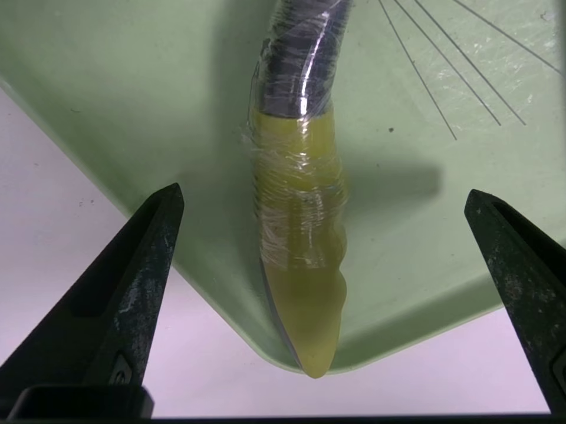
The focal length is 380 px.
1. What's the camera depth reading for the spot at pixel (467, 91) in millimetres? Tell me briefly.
Around 120 millimetres.
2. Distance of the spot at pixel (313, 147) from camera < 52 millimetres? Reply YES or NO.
NO
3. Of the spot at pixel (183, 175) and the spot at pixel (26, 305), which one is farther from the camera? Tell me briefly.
My answer is the spot at pixel (26, 305).
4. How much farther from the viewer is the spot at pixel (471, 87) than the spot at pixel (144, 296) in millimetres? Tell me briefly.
30 millimetres.
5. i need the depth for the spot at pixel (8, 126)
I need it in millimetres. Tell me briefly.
It's roughly 128 millimetres from the lens.
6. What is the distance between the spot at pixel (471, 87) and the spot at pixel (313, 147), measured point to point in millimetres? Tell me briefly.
62 millimetres or so.
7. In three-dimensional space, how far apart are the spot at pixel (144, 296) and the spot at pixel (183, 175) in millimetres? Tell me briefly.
Around 55 millimetres.
